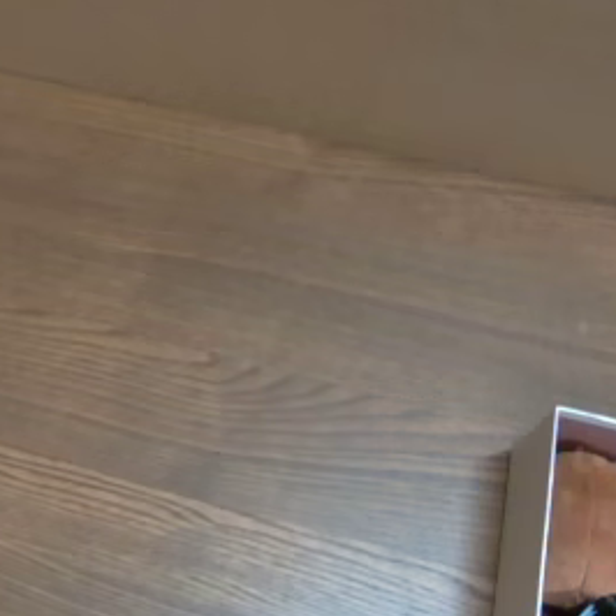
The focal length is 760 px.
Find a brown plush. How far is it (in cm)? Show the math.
Position in the image: (594, 526)
Edges: (590, 455), (590, 598)
Size in pixels = 598 - 455 = 143 px
Real size: about 9.2 cm
Distance from the camera = focal length * real size / size in pixels = 760 * 9.2 / 143 = 48.9 cm
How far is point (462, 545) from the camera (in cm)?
55.8
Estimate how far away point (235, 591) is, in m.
0.542
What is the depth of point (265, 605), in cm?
53.8
